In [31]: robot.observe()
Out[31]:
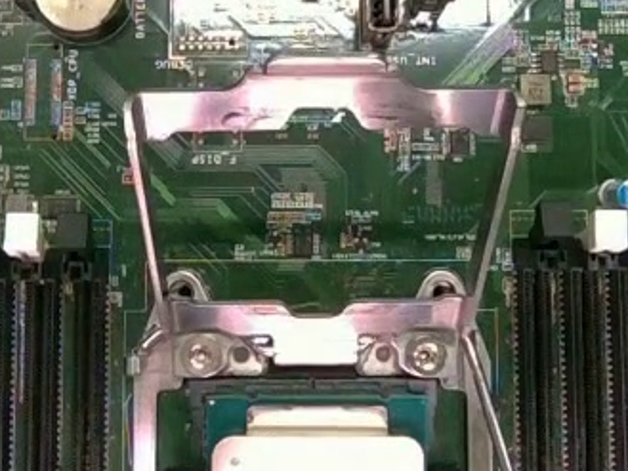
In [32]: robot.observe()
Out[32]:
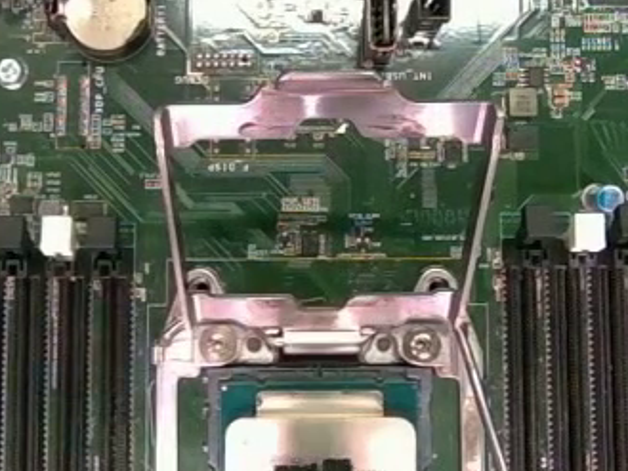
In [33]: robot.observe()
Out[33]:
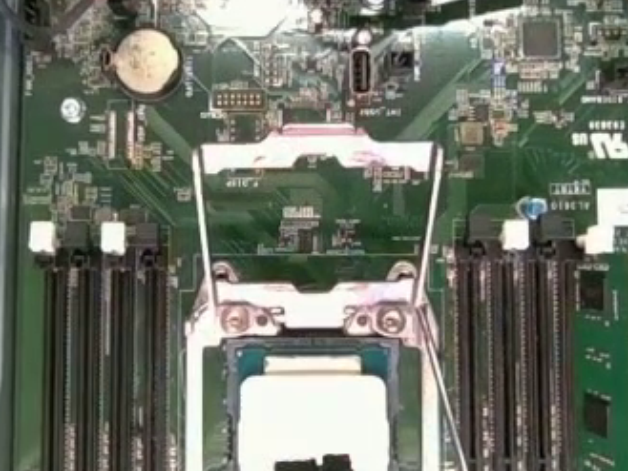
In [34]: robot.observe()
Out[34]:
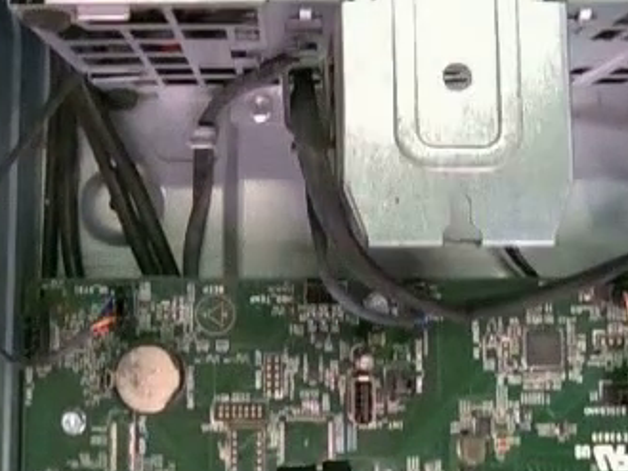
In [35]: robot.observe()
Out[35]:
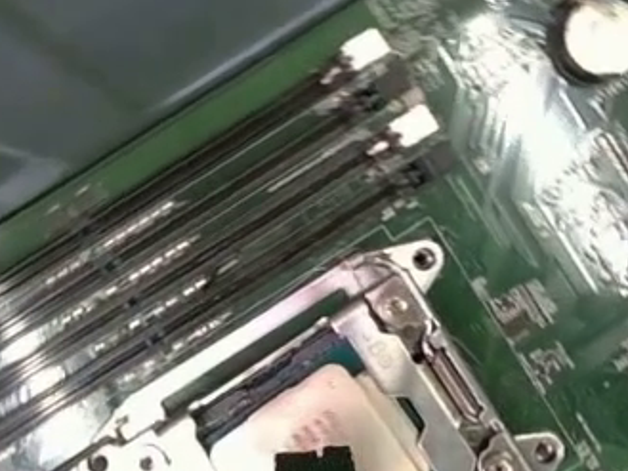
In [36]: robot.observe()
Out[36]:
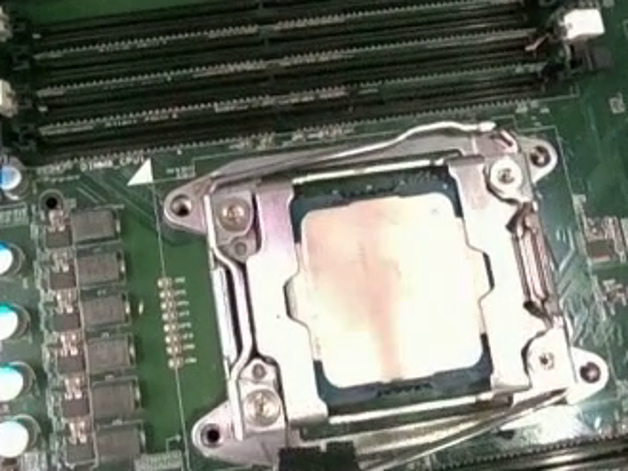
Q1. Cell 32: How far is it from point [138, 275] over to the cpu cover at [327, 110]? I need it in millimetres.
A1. ~59 mm

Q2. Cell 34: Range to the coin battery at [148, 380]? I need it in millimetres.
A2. ~230 mm

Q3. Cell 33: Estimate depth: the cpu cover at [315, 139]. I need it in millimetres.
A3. ~232 mm

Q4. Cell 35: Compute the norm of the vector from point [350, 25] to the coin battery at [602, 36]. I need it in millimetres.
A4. ~61 mm

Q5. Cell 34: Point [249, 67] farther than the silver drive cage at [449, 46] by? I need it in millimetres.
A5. ~62 mm

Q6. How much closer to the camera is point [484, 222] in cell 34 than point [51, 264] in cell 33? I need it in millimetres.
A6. 59 mm

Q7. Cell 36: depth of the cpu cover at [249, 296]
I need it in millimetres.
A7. ~183 mm

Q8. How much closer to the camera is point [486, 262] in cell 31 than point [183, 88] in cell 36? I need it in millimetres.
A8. 26 mm

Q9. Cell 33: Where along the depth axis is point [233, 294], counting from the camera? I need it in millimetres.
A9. ~229 mm

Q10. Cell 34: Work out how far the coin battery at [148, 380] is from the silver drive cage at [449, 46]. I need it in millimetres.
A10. ~135 mm

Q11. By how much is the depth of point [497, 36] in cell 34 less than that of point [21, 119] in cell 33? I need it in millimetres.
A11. 70 mm

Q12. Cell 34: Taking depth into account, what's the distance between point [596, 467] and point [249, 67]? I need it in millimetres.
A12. ~162 mm

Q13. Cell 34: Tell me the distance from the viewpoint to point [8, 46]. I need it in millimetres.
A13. ~223 mm

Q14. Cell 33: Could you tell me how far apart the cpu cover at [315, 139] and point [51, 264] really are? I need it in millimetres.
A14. ~87 mm

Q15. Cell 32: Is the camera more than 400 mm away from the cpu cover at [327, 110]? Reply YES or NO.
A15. NO

